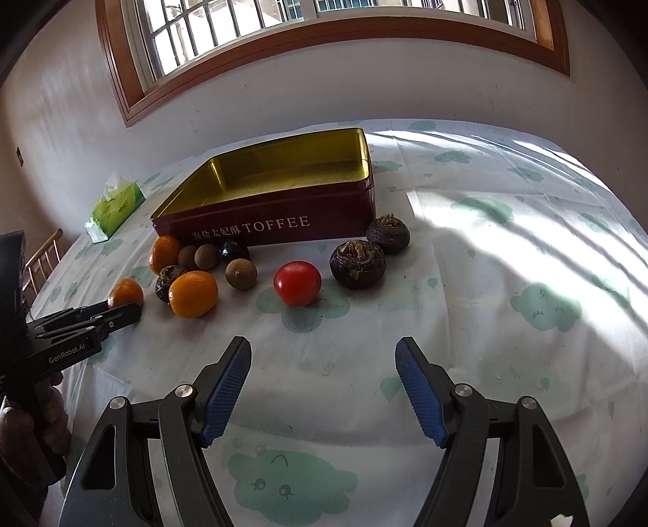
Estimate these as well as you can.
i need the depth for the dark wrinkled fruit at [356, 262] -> 16.2 cm
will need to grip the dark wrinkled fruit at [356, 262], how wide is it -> 3.8 cm
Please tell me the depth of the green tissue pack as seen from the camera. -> 37.3 cm
